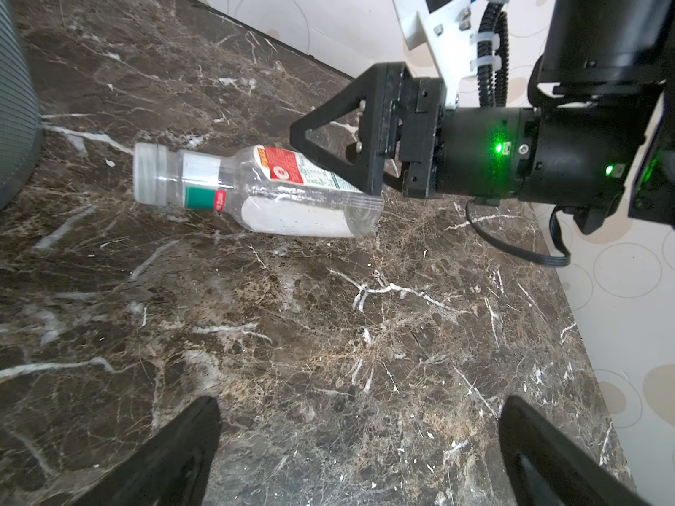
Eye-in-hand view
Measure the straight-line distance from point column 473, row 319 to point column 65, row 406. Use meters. 0.412
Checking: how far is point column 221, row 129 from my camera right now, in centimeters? 29.7
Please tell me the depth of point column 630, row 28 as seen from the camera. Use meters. 0.123
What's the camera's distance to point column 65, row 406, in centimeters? 18.0
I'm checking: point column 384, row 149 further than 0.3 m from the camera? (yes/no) No
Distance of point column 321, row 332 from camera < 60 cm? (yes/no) Yes
